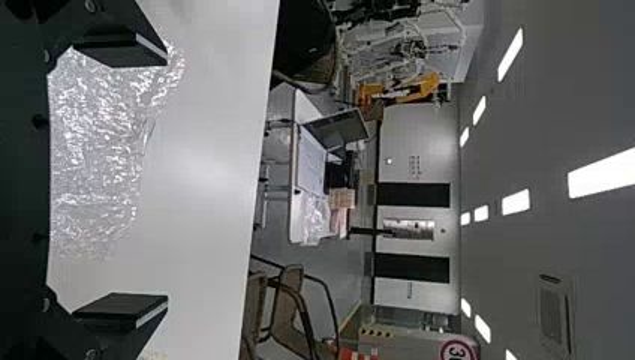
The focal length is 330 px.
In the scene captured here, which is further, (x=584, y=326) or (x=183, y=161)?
(x=584, y=326)

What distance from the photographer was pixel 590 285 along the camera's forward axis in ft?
9.581

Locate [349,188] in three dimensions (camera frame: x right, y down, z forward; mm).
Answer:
(147, 53, 1768)

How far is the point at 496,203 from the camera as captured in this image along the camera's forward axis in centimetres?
598.5

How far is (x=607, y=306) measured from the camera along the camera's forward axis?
269.8cm

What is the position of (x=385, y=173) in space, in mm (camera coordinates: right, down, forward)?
(1913, -159, 9896)

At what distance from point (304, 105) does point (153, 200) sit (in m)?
1.009

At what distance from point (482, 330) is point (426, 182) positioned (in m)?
4.250

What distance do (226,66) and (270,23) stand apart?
0.238 meters

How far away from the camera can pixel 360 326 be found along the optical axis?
322.21 inches

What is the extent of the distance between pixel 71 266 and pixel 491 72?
7532 millimetres

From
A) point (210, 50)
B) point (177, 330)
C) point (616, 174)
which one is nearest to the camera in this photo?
point (177, 330)

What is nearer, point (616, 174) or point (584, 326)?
point (616, 174)

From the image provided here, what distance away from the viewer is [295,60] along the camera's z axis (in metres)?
1.483

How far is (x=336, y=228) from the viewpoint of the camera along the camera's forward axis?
1837 mm

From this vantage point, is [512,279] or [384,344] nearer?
[512,279]

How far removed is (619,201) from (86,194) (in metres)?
3.482

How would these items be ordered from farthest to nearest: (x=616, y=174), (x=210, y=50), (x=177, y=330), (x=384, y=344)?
(x=384, y=344) > (x=616, y=174) > (x=210, y=50) > (x=177, y=330)

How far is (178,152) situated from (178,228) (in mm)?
107

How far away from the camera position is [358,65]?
540.2cm

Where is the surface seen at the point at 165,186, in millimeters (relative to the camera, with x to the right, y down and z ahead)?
(-208, 11, 428)

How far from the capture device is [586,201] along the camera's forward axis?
10.015 ft

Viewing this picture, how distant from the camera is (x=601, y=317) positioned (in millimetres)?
2768
